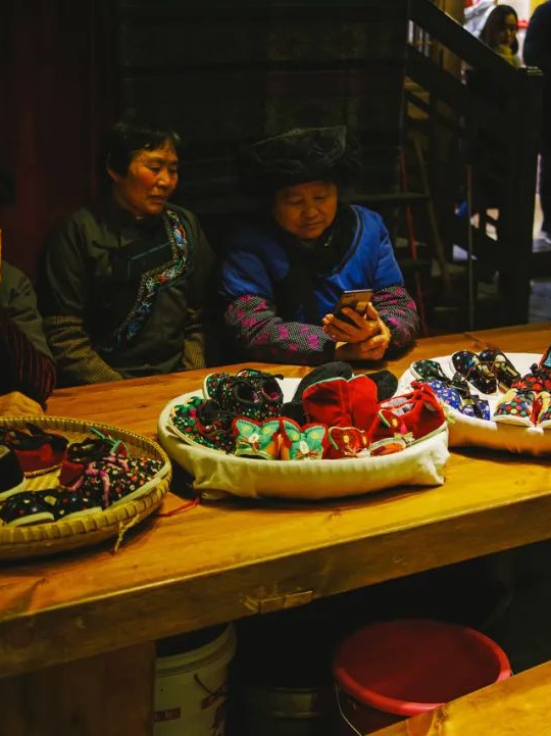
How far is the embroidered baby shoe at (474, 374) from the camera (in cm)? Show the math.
Opposite edges: (456, 351), (493, 392)
True size parallel to the image plane ≈ 15.6 cm
Size in pixels = sqrt((493 - 456)^2 + (392 - 351)^2) = 55 px
Focal length ≈ 1070 px
Distance from the camera = focal length * true size / size in pixels = 1070 * 15.6 / 55 = 303.5 cm
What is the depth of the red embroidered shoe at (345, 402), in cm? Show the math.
Opposite edges: (301, 402), (379, 402)
True size parallel to the image plane ≈ 18.2 cm
Size in pixels = 379 - 301 = 78 px
Distance from the camera = focal length * true size / size in pixels = 1070 * 18.2 / 78 = 249.7 cm
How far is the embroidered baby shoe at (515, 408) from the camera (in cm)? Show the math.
Opposite edges: (495, 410), (533, 410)
True size parallel to the image plane ≈ 9.4 cm
Size in pixels = 533 - 495 = 38 px
Distance from the camera = focal length * true size / size in pixels = 1070 * 9.4 / 38 = 264.7 cm
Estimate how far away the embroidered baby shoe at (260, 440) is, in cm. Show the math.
Opposite edges: (234, 440), (289, 441)
True size parallel to the image plane ≈ 11.9 cm
Size in pixels = sqrt((289 - 234)^2 + (441 - 440)^2) = 55 px
Distance from the camera = focal length * true size / size in pixels = 1070 * 11.9 / 55 = 231.5 cm
